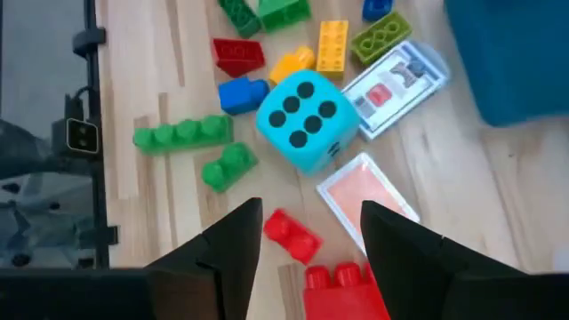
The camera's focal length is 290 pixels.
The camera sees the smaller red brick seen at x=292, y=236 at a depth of 31.3 centimetres.
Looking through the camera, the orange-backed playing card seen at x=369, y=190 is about 30.8 centimetres away.
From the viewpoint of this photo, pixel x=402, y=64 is 31.8 centimetres away.
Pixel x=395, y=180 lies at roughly 31.9 centimetres from the camera.
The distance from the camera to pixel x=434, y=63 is 31.2 centimetres.
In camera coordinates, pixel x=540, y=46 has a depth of 30.6 centimetres.
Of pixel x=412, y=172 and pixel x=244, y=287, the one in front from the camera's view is pixel x=244, y=287.
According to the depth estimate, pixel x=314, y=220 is 33.2 centimetres from the camera.
